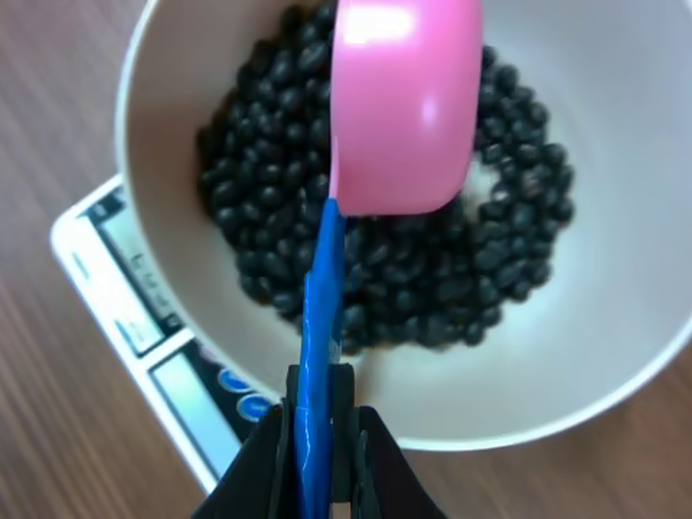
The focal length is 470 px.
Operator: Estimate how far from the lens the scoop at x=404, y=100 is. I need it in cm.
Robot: 11.7
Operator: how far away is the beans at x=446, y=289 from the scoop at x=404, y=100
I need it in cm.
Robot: 7.4
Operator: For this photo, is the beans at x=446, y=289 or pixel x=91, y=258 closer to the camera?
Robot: beans at x=446, y=289
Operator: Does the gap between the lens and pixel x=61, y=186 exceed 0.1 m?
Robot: yes
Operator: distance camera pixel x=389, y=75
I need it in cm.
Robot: 11.5
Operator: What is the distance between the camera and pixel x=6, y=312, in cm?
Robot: 20.8
